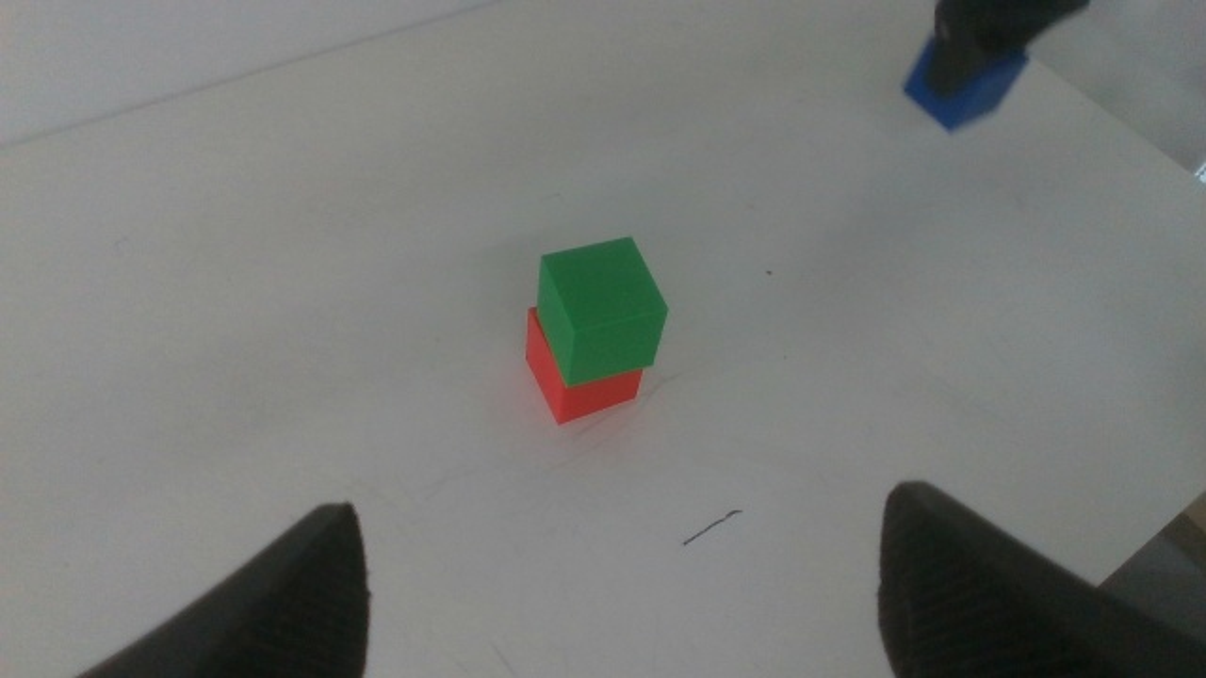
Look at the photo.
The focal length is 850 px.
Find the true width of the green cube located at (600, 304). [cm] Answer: 7 centimeters.
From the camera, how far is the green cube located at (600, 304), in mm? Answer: 422 millimeters.
